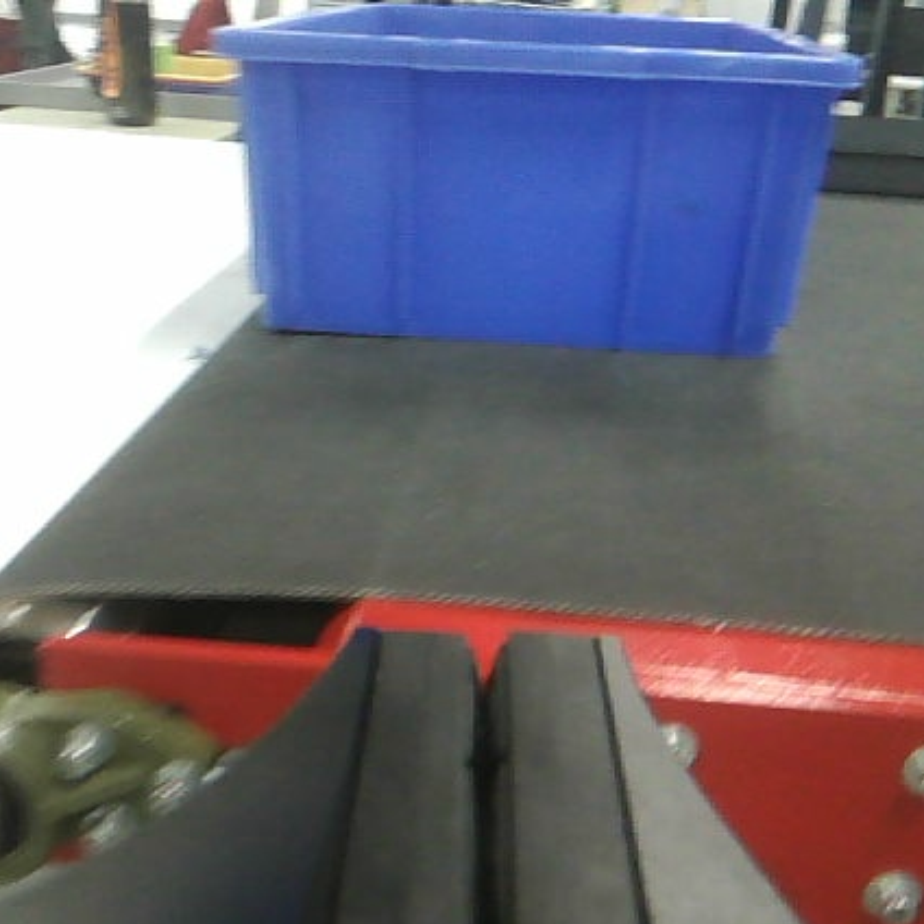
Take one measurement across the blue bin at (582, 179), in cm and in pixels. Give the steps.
Actual size ~ 32.1 cm
Endpoints: (251, 160), (816, 193)
Size in the image = sqrt((816 - 251)**2 + (193 - 160)**2) = 566 px
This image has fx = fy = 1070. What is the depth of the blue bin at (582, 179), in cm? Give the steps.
Depth = focal length * actual size / size in the image = 1070 * 32.1 / 566 = 60.7 cm
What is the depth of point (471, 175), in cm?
61.3
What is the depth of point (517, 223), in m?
0.624
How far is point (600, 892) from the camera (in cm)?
7.8
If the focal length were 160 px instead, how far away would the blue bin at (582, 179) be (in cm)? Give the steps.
Depth = focal length * actual size / size in the image = 160 * 32.1 / 566 = 9.1 cm
